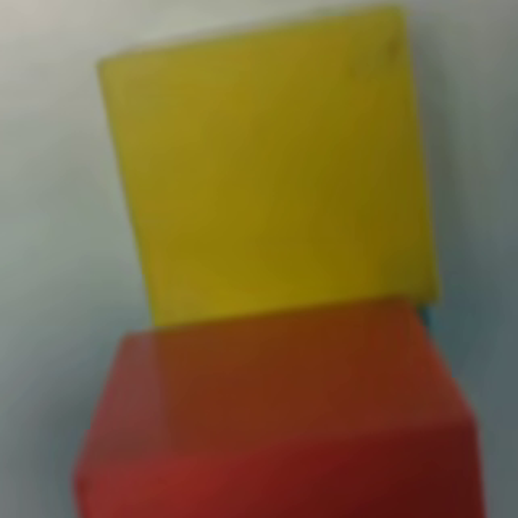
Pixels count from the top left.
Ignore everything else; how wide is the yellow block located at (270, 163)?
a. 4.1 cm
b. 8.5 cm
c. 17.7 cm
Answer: a. 4.1 cm
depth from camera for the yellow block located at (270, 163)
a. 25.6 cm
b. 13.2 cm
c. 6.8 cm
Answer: b. 13.2 cm
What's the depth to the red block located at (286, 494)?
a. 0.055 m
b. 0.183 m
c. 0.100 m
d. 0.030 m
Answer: c. 0.100 m
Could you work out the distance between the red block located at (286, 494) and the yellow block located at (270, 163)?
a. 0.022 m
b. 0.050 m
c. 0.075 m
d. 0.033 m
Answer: b. 0.050 m
